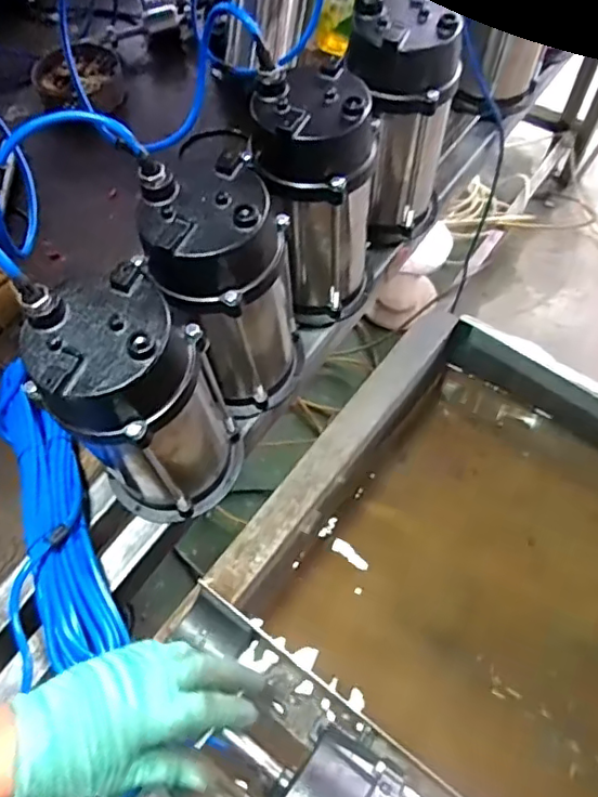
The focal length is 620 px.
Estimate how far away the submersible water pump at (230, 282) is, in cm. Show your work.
Opposite edges: (141, 160), (282, 402)
True size ≈ 27.3 cm
Size in the image = √((282 - 141)² + (402 - 160)²) = 280 px
Depth = focal length × true size / size in the image = 620 × 27.3 / 280 = 60.5 cm
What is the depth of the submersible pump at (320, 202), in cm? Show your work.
Opposite edges: (304, 64), (337, 321)
True size ≈ 27.5 cm
Size in the image = √((337 - 304)² + (321 - 64)²) = 259 px
Depth = focal length × true size / size in the image = 620 × 27.5 / 259 = 65.8 cm
